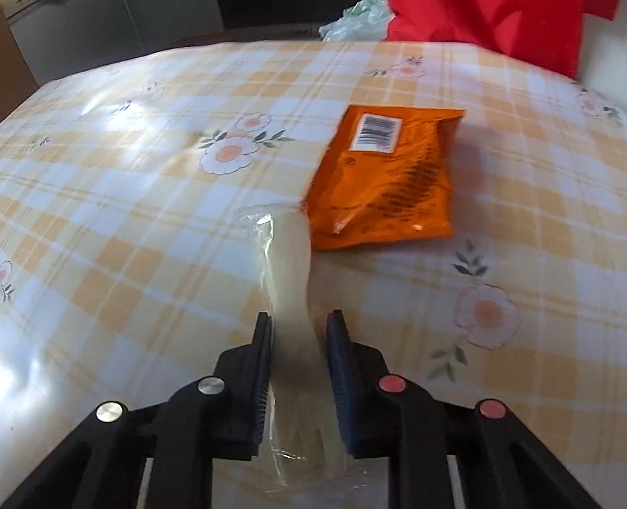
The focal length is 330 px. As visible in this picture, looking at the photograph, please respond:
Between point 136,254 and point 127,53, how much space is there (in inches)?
72.04

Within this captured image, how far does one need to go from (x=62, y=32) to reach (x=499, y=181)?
1710 mm

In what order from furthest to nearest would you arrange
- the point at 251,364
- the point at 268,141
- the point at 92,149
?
1. the point at 92,149
2. the point at 268,141
3. the point at 251,364

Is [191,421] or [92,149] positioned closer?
[191,421]

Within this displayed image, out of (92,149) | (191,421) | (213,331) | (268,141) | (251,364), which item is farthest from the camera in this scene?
(92,149)

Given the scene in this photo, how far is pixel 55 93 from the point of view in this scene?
41.0 cm

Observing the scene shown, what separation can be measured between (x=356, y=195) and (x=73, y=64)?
5.430 feet

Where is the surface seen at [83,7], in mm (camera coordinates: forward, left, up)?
(940, 1075, 1158)

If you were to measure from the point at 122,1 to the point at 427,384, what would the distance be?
2.011 metres

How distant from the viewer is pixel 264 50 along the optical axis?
318 millimetres

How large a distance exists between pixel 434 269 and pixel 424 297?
1.5 centimetres

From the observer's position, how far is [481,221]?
0.516 ft

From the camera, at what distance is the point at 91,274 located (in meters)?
0.165

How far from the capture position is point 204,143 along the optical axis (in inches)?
8.70

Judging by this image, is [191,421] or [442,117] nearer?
[191,421]

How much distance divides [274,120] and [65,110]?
34.9cm

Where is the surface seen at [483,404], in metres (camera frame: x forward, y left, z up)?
(0.070, -0.043, -0.038)

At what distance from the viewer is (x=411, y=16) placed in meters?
0.280

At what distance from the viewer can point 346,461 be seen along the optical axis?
103 millimetres

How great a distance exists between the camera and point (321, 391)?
0.360 feet

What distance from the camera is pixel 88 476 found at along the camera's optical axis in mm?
43

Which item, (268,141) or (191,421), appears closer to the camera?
(191,421)

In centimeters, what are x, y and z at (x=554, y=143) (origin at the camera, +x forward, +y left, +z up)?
(18.7, -17.9, 7.9)
